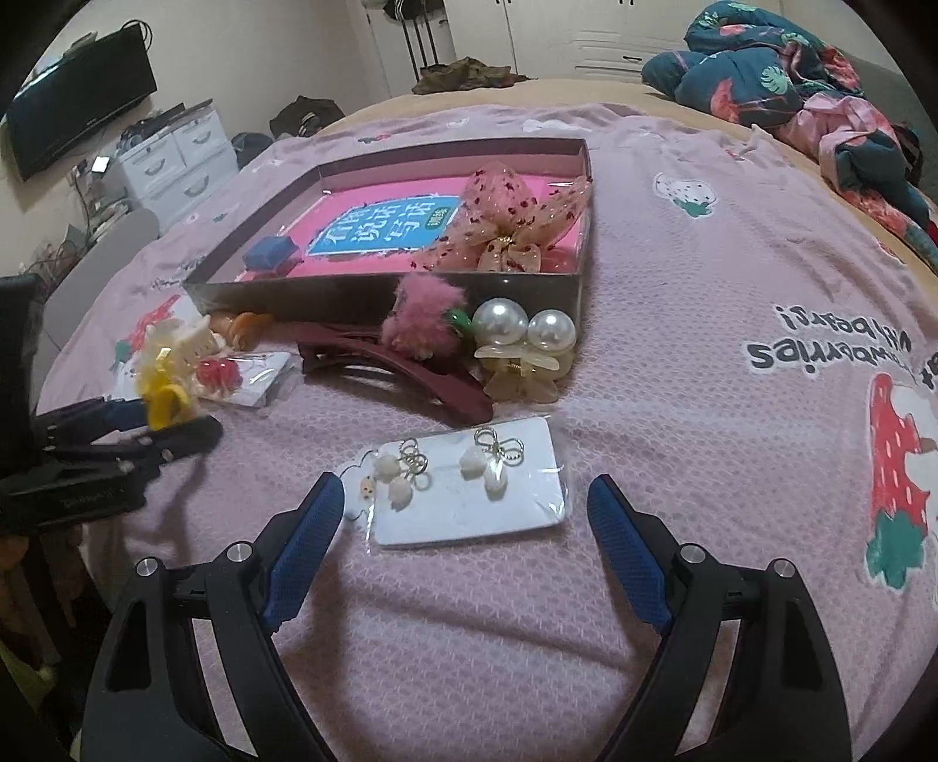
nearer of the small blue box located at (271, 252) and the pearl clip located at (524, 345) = pearl clip
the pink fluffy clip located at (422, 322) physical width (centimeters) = 2.7
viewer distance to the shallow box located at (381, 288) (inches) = 6.7
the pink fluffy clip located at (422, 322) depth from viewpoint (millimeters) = 142
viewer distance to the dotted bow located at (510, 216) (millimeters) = 198
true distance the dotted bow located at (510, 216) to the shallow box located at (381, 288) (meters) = 0.091
